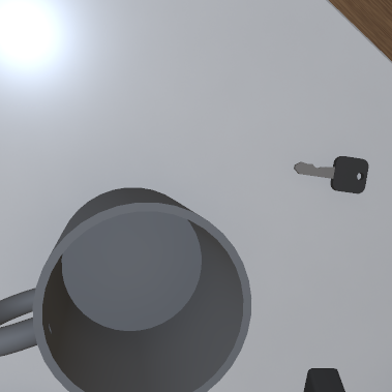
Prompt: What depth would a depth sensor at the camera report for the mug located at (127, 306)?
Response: 23.5 centimeters

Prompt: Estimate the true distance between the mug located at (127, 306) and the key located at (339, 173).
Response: 12.9 centimeters

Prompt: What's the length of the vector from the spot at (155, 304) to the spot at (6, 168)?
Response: 9.8 centimeters

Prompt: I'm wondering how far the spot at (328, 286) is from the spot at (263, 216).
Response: 5.4 centimeters

